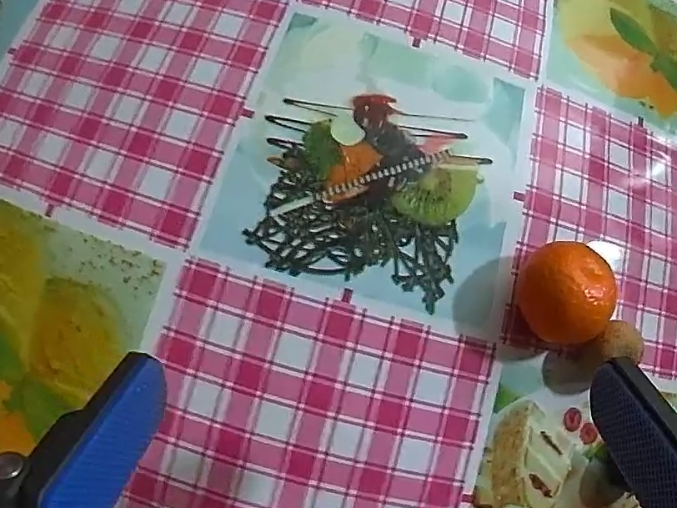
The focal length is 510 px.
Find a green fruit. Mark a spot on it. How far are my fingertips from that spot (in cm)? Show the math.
Where the fingertips would meet: at (372, 340), depth ≈ 13.1 cm
Green fruit: at (437, 200), depth ≈ 20.3 cm
Forward = object depth − fingertip depth = 20.3 − 13.1 = 7.2 cm
Right of the fingertips ≈ 2.5 cm
Down from the fingertips ≈ -3.7 cm
Straight-line distance = √(forward² + right² + down²) = √(7.2² + 2.5² + (-3.7)²) = 8.5 cm
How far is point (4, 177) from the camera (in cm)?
17.3
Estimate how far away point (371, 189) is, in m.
0.200
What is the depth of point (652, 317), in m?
0.204
